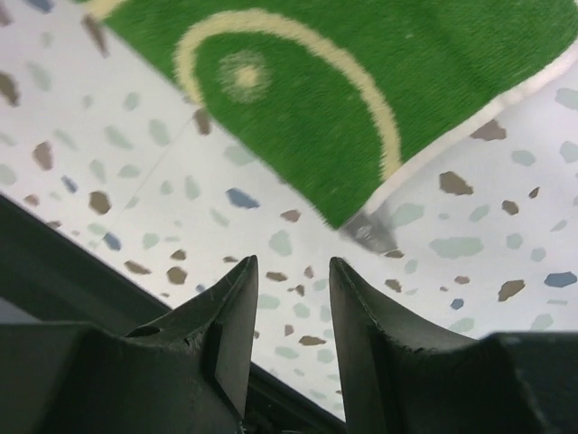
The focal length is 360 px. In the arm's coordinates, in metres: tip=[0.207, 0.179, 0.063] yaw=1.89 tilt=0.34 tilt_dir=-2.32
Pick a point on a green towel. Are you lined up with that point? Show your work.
Green towel: at (336, 89)
Going straight down, the gripper lands at: (311, 198)
Error right in the image ≈ 0.011 m
Error up in the image ≈ 0.063 m
Image right, in the arm's axes = (cos(yaw), sin(yaw)) = (cos(1.89), sin(1.89)) = (-0.314, 0.949)
Image up, in the arm's axes = (-sin(yaw), cos(yaw)) = (-0.949, -0.314)
Move = error right * image right + error up * image up = 0.011 * (-0.314, 0.949) + 0.063 * (-0.949, -0.314) = (-0.063, -0.009) m
Goal = tip + move = (0.207, 0.179) + (-0.063, -0.009) = (0.144, 0.170) m
Length of the move = sqrt((-0.063)^2 + (-0.009)^2) = 0.064 m
Lined up (within 0.02 m)? 0.064 >= 0.02, so no
